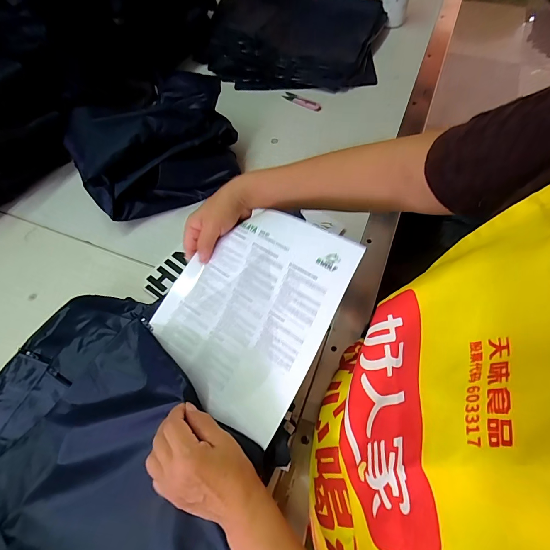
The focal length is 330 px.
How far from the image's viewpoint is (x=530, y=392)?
15.5cm

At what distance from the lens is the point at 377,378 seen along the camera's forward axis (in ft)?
0.804

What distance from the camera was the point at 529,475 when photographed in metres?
0.134

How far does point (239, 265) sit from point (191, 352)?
122mm

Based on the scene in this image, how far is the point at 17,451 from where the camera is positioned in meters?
0.392

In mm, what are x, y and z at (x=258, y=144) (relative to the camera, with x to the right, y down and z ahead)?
(-35, -270, 678)

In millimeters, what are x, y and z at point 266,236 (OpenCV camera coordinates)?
(-9, -44, 377)

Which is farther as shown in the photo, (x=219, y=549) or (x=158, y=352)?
(x=158, y=352)

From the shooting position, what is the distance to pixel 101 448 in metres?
0.369

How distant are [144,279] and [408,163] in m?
0.419

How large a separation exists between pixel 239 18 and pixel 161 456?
3.294ft

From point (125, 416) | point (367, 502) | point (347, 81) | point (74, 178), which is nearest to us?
point (367, 502)

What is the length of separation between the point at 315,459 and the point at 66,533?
0.270 metres

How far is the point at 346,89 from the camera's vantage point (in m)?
0.747

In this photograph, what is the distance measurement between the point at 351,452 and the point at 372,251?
0.389 m

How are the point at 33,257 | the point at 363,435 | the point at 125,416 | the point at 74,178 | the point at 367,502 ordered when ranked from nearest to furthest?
the point at 367,502, the point at 363,435, the point at 125,416, the point at 33,257, the point at 74,178

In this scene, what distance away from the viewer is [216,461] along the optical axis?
0.984 feet

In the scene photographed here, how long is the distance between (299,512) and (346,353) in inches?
9.19

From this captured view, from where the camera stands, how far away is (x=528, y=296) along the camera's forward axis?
183mm

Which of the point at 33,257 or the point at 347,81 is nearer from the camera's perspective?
the point at 33,257

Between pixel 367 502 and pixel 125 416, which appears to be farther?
pixel 125 416

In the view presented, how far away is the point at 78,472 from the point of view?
36.7 centimetres

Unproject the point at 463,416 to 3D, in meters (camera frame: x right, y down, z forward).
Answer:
(0.098, 0.073, 0.169)
